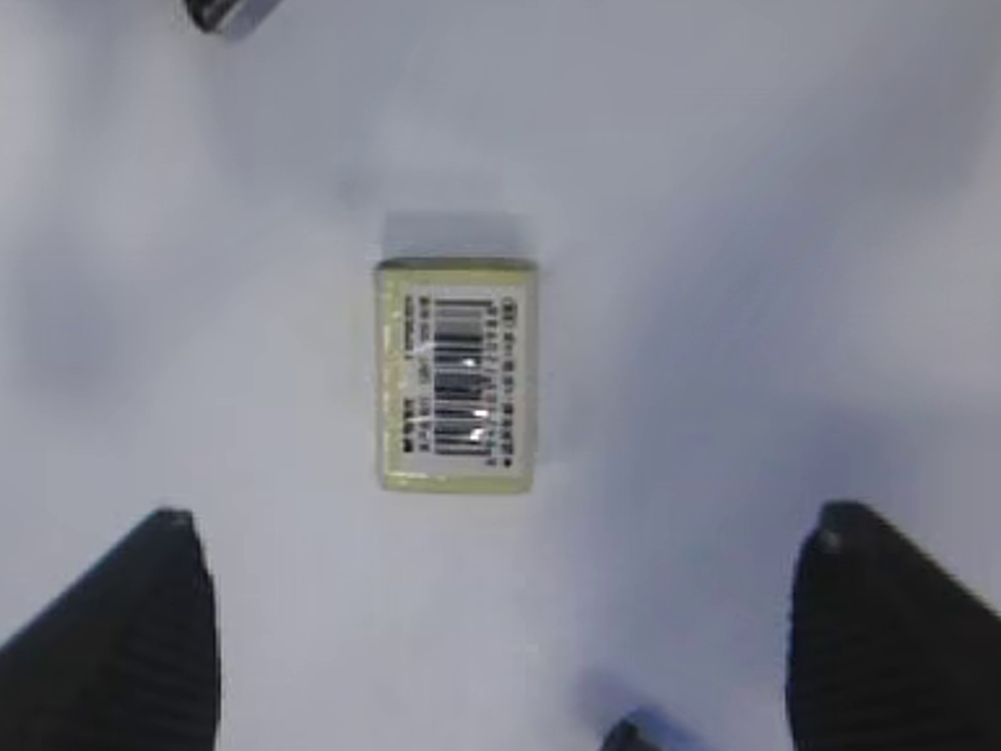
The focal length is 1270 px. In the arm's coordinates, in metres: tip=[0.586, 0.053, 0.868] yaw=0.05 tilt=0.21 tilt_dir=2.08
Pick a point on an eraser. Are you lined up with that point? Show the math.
Eraser: at (456, 372)
Going straight down, the gripper lands at: (528, 366)
Gap right in the image ≈ -0.010 m
Gap up in the image ≈ -0.001 m
Image right, in the arm's axes = (cos(yaw), sin(yaw)) = (cos(0.05), sin(0.05)) = (0.999, 0.050)
Image up, in the arm's axes = (-sin(yaw), cos(yaw)) = (-0.050, 0.999)
Move = gap right × image right + gap up × image up = -0.010 × (0.999, 0.050) + (-0.001) × (-0.050, 0.999) = (-0.010, -0.001) m
Goal = tip + move = (0.586, 0.053) + (-0.010, -0.001) = (0.576, 0.052) m
Distance to move = √((-0.010)² + (-0.001)²) = 0.010 m
Lined up (within 0.02 m)? 0.010 < 0.02, so yes
